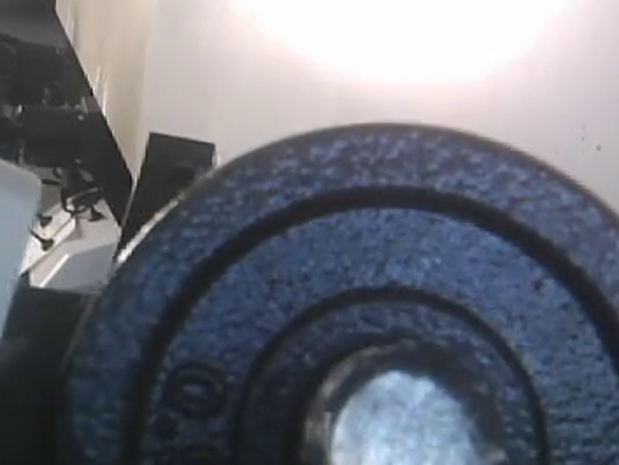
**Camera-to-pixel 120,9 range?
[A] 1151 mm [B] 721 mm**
[A] 1151 mm

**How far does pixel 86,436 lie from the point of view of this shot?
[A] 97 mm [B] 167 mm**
[A] 97 mm

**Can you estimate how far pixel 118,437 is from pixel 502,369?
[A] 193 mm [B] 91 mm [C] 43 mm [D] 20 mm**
[C] 43 mm

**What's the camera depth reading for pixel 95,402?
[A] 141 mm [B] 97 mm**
[B] 97 mm

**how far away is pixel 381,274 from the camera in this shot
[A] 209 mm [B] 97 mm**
[B] 97 mm

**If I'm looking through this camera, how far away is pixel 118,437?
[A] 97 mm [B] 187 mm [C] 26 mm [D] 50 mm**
[A] 97 mm

